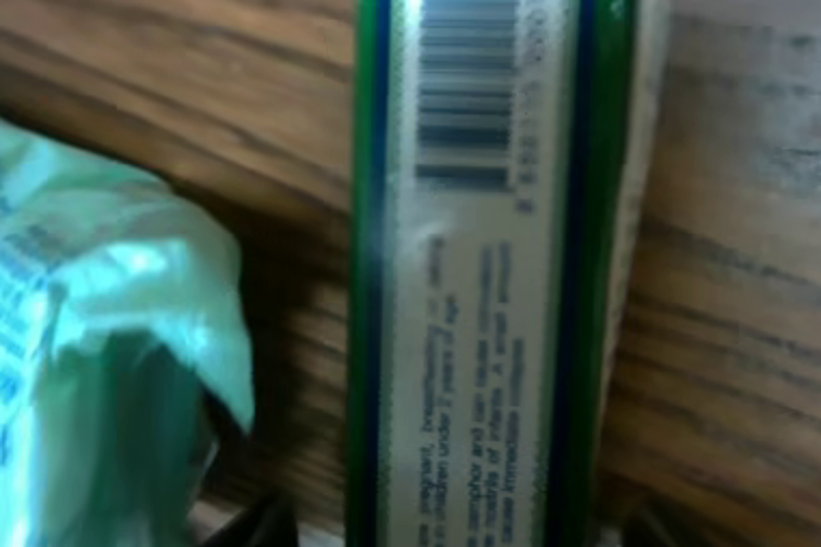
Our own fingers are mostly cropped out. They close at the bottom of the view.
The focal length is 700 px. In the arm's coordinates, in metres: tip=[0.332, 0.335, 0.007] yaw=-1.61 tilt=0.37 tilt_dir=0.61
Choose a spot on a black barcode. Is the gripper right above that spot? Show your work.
Black barcode: pixel (469, 5)
Spot straight below the gripper: (454, 531)
Offset right in the image ~ 0.005 m
Offset up in the image ~ 0.064 m
Image right, in the arm's axes = (cos(yaw), sin(yaw)) = (cos(-1.61), sin(-1.61)) = (-0.039, -0.999)
Image up, in the arm's axes = (-sin(yaw), cos(yaw)) = (0.999, -0.039)
Move = offset right * image right + offset up * image up = 0.005 * (-0.039, -0.999) + 0.064 * (0.999, -0.039) = (0.064, -0.007) m
Goal = tip + move = (0.332, 0.335) + (0.064, -0.007) = (0.396, 0.328) m
Distance to move = sqrt(0.064**2 + (-0.007)**2) = 0.064 m
Lined up (within 0.02 m)? 0.064 >= 0.02, so no
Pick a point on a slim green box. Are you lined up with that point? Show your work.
Slim green box: pixel (513, 18)
Spot straight below the gripper: (454, 531)
Offset right in the image ~ 0.010 m
Offset up in the image ~ 0.062 m
Image right, in the arm's axes = (cos(yaw), sin(yaw)) = (cos(-1.61), sin(-1.61)) = (-0.039, -0.999)
Image up, in the arm's axes = (-sin(yaw), cos(yaw)) = (0.999, -0.039)
Move = offset right * image right + offset up * image up = 0.010 * (-0.039, -0.999) + 0.062 * (0.999, -0.039) = (0.062, -0.012) m
Goal = tip + move = (0.332, 0.335) + (0.062, -0.012) = (0.394, 0.323) m
Distance to move = sqrt(0.062**2 + (-0.012)**2) = 0.063 m
Lined up (within 0.02 m)? 0.063 >= 0.02, so no
